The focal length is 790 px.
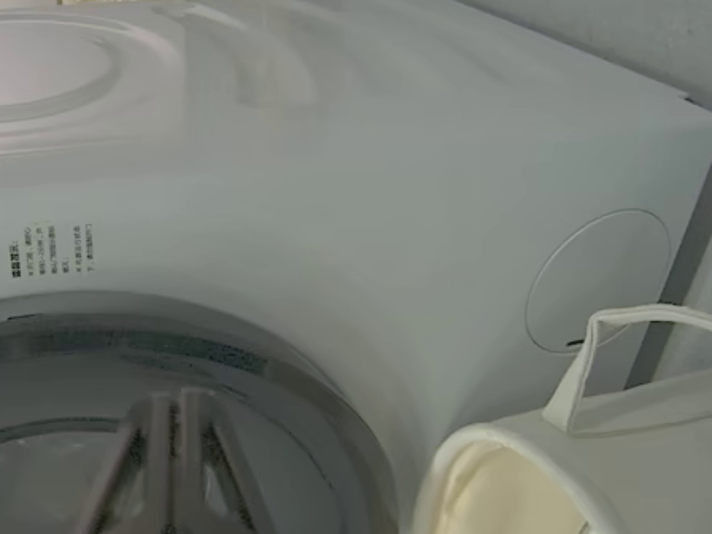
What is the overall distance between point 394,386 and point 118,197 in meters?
0.25

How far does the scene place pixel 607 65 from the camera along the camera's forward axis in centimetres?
66.9

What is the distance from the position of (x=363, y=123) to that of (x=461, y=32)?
0.910ft

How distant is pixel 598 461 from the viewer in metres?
0.46

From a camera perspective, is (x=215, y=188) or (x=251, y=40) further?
(x=251, y=40)

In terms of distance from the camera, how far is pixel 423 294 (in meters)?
0.54

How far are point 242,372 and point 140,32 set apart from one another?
353mm

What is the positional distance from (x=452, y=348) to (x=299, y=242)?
15.6 centimetres

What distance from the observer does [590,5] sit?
708 millimetres

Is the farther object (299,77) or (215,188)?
(299,77)

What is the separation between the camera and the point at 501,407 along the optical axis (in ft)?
2.04

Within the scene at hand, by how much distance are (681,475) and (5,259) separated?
0.38 meters

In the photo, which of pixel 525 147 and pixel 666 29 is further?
pixel 666 29

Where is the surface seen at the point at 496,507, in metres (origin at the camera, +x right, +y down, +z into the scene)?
(0.101, 0.181, 0.611)

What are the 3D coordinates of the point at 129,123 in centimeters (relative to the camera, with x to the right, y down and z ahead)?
(-13.5, -8.6, 45.9)

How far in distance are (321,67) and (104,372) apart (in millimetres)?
299

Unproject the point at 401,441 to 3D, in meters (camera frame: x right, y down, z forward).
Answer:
(0.031, 0.131, 0.598)

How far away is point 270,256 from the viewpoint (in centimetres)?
47.1

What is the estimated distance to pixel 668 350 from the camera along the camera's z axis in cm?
65.1

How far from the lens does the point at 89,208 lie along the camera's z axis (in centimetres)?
40.6

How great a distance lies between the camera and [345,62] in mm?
619
